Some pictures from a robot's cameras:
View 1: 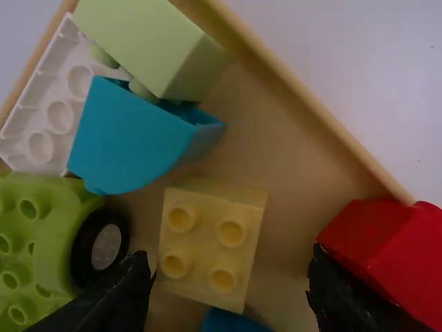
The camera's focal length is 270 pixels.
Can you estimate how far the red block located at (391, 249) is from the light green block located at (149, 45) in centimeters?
~7.8 cm

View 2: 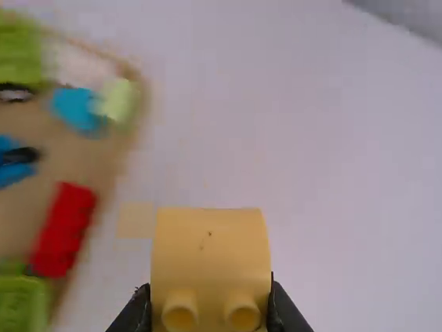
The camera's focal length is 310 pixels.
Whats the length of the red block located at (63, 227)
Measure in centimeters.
~6.8 cm

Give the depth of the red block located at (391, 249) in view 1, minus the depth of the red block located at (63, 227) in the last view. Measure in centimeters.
-15.5 cm

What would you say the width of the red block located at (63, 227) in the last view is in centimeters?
~2.9 cm

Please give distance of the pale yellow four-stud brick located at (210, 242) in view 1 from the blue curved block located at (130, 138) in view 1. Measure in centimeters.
~4.0 cm

